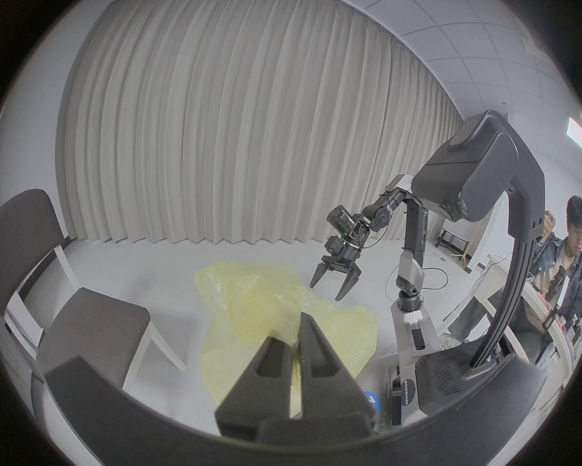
Prompt: What's the distance to the spot at (x=369, y=136) from the camera position?
Response: 4.1 ft, roughly.

Prompt: Estimate the true distance between the spot at (x=289, y=242) and the spot at (x=254, y=212).
Response: I'd say 1.7 ft.

Prompt: What's the camera-distance offset of the spot at (x=254, y=212) beyond the spot at (x=232, y=141)?
Response: By about 0.9 ft.

Prompt: How far is the spot at (x=399, y=142) from me, looking through this camera?
Response: Around 4.3 ft.

Prompt: Which is the closer of the two, the spot at (x=289, y=242) or the spot at (x=185, y=181)?
Response: Going with the spot at (x=185, y=181).

Prompt: How far off is the spot at (x=242, y=191) from whoever took this picture?
Response: 4.3 ft from the camera.

